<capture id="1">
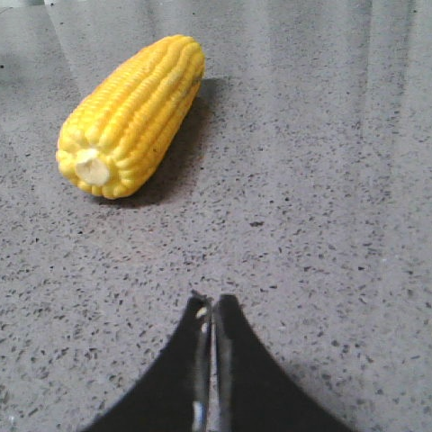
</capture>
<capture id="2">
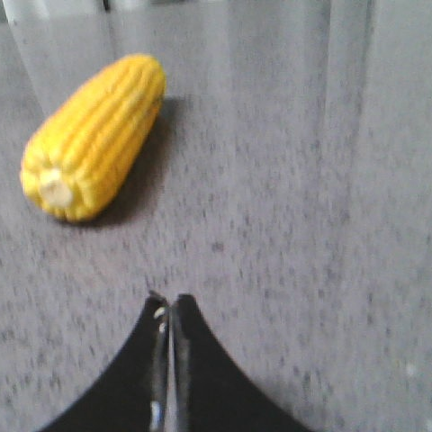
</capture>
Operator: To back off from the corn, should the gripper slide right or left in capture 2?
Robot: Right
